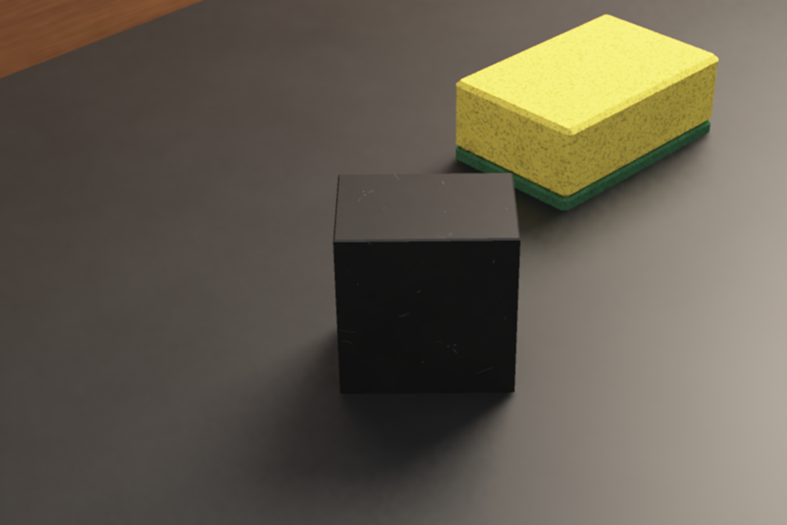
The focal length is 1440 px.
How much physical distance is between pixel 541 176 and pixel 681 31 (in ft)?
0.600

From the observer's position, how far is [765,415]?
18.39 inches

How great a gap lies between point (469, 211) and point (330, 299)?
0.087 m

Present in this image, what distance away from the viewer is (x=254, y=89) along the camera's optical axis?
2.197 ft

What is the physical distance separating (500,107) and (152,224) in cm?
14.6

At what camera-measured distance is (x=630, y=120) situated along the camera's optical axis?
57.8 cm

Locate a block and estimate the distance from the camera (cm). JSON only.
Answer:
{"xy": [426, 283], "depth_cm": 45.4}

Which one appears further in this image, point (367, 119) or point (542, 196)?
point (367, 119)

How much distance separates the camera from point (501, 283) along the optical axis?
45.4cm

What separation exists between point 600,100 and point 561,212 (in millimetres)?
47

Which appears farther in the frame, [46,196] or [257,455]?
[46,196]

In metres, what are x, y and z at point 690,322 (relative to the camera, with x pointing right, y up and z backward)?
(0.105, -0.021, -0.510)

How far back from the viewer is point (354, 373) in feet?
1.557

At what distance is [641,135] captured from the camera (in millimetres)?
588

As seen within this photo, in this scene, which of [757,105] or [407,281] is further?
[757,105]

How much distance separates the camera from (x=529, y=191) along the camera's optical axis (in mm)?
583

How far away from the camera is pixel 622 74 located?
593 mm

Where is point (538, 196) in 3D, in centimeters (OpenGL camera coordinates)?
(5.8, 2.7, -58.0)
